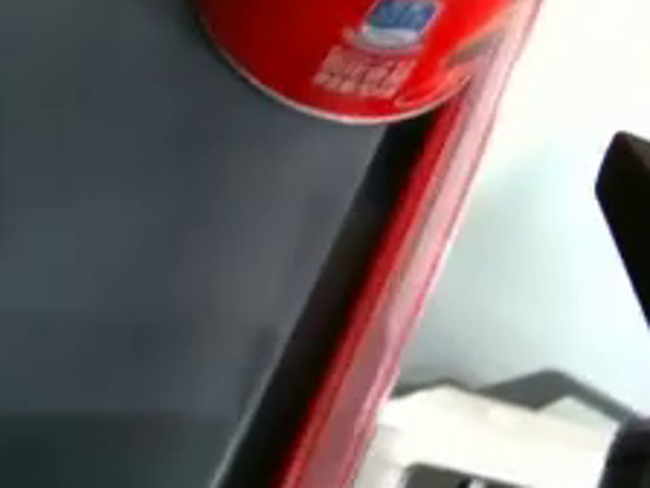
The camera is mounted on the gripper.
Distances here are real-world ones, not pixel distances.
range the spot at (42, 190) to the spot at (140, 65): 1.3 inches
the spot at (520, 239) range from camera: 46.8 inches
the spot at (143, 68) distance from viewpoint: 7.4 inches
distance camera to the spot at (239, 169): 7.3 inches
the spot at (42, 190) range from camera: 6.8 inches
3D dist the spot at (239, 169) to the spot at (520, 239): 40.6 inches
